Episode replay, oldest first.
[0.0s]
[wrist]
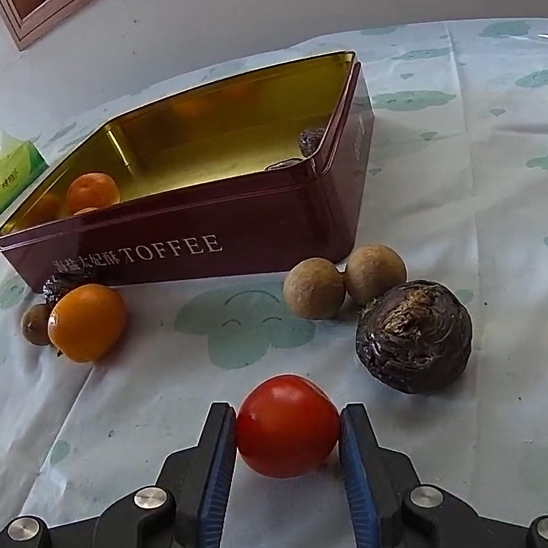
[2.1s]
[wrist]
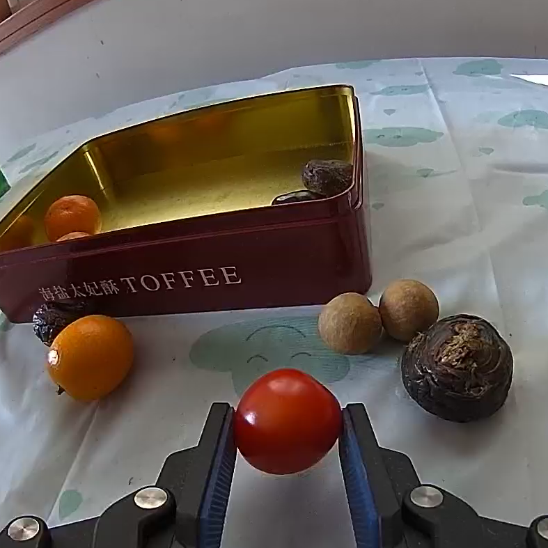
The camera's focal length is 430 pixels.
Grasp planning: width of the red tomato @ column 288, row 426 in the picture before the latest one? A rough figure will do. Looks like 3 centimetres.
